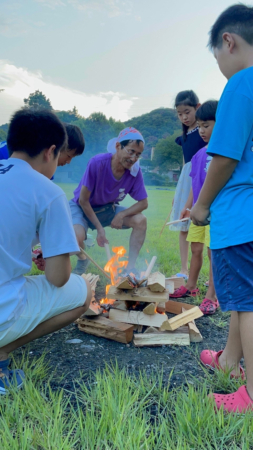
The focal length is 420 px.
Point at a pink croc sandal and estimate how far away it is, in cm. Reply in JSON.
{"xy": [214, 362], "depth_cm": 189.9}
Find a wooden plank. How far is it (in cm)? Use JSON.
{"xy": [138, 295], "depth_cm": 230.7}
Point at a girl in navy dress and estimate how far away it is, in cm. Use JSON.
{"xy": [184, 181], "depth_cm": 331.8}
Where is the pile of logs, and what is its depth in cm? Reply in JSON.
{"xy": [143, 313], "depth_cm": 229.6}
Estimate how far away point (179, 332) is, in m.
2.201
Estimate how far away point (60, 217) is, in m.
1.746
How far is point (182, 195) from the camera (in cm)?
332.8
